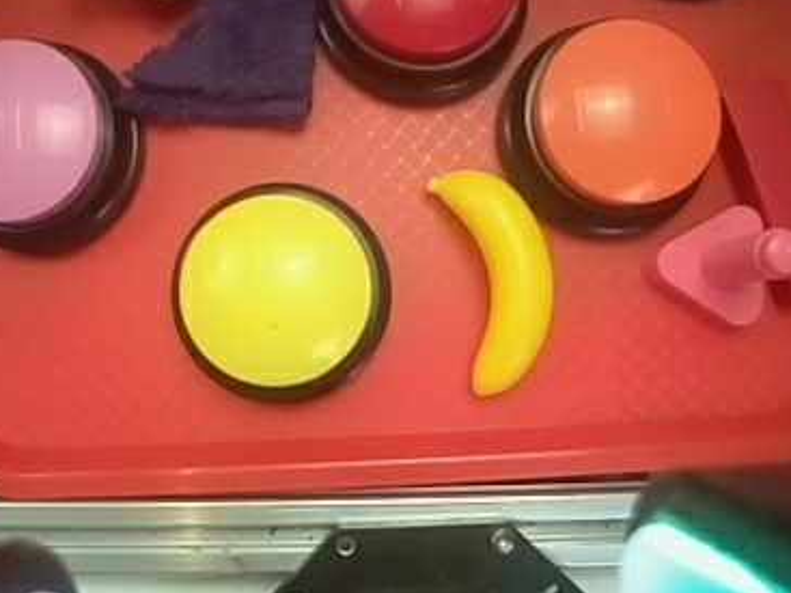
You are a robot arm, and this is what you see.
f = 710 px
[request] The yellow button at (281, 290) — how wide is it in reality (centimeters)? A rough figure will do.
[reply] The yellow button at (281, 290) has a width of 8 cm.
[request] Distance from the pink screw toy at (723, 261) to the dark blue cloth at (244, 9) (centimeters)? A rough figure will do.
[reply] The dark blue cloth at (244, 9) and the pink screw toy at (723, 261) are 21 cm apart.
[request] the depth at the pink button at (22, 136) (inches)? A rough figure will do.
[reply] Measured from the camera, the pink button at (22, 136) is 10 in away.
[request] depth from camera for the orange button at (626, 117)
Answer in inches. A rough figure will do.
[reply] The camera is separated from the orange button at (626, 117) by 10 in.
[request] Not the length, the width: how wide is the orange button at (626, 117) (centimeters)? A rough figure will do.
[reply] The width of the orange button at (626, 117) is 7 cm.
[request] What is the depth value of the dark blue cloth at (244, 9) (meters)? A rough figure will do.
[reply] From the viewpoint of this photo, the dark blue cloth at (244, 9) is 0.28 m away.
